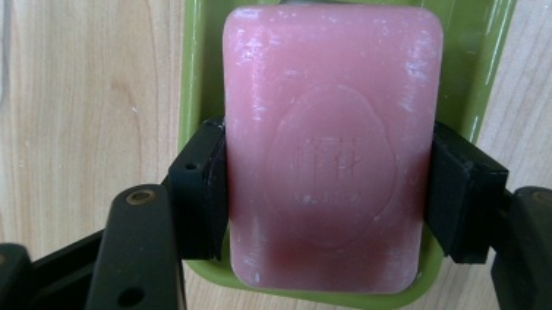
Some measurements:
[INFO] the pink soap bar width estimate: 2 inches
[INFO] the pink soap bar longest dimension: 3 inches
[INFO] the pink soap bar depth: 3 inches
